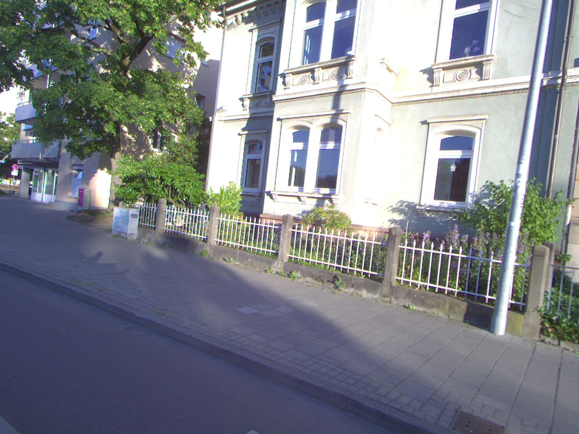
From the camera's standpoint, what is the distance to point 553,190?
25.7 ft

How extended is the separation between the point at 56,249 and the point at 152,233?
9.46ft

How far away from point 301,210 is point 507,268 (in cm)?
667

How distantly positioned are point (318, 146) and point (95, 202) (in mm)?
14279

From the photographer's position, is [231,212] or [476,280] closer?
[476,280]

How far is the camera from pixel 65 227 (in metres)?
14.3

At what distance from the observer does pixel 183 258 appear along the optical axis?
9.60 metres

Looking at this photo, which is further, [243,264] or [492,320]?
[243,264]

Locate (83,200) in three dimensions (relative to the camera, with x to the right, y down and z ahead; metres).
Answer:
(-10.92, -0.81, 19.88)

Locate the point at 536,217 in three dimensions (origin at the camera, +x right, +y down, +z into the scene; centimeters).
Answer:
(522, 1, 736)

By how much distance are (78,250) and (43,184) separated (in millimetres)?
24636

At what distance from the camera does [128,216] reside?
40.0 ft

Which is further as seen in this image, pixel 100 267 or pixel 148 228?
pixel 148 228

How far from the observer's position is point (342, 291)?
23.2 feet

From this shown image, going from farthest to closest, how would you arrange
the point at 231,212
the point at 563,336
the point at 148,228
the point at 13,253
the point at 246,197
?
the point at 246,197, the point at 148,228, the point at 231,212, the point at 13,253, the point at 563,336

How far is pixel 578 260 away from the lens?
24.7ft

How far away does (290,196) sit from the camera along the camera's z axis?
37.1 ft

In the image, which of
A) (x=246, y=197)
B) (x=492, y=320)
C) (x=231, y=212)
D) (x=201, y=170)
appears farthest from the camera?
(x=201, y=170)

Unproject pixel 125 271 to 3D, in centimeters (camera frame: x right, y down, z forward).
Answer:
(-325, 105, 740)

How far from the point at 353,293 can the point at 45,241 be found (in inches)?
348

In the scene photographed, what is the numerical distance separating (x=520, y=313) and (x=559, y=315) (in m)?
0.58

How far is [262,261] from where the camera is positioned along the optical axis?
28.0 ft

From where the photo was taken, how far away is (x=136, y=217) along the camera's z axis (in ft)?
40.2
